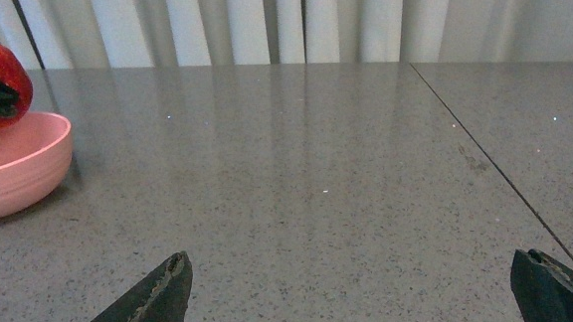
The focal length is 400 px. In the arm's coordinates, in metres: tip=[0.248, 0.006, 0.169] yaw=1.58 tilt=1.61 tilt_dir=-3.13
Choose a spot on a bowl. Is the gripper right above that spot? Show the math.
Bowl: at (23, 164)
Where the gripper would land: below the picture
Error right in the picture ≈ -0.222 m
Error up in the picture ≈ 0.181 m
Picture right, in the arm's axes = (cos(yaw), sin(yaw)) = (cos(1.58), sin(1.58)) = (-0.009, 1.000)
Picture up, in the arm's axes = (-sin(yaw), cos(yaw)) = (-1.000, -0.009)
Move = error right × picture right + error up × picture up = -0.222 × (-0.009, 1.000) + 0.181 × (-1.000, -0.009) = (-0.179, -0.224) m
Target = tip + move = (0.248, 0.006) + (-0.179, -0.224) = (0.069, -0.218) m
Length of the move = √((-0.179)² + (-0.224)²) = 0.287 m
Lined up (within 0.02 m)? 0.287 ≥ 0.02, so no
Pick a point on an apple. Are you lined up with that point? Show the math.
Apple: at (10, 82)
Where the gripper would land: below the picture
Error right in the picture ≈ -0.263 m
Error up in the picture ≈ 0.249 m
Picture right, in the arm's axes = (cos(yaw), sin(yaw)) = (cos(1.58), sin(1.58)) = (-0.009, 1.000)
Picture up, in the arm's axes = (-sin(yaw), cos(yaw)) = (-1.000, -0.009)
Move = error right × picture right + error up × picture up = -0.263 × (-0.009, 1.000) + 0.249 × (-1.000, -0.009) = (-0.247, -0.265) m
Target = tip + move = (0.248, 0.006) + (-0.247, -0.265) = (0.001, -0.259) m
Length of the move = √((-0.247)² + (-0.265)²) = 0.362 m
Lined up (within 0.02 m)? 0.362 ≥ 0.02, so no
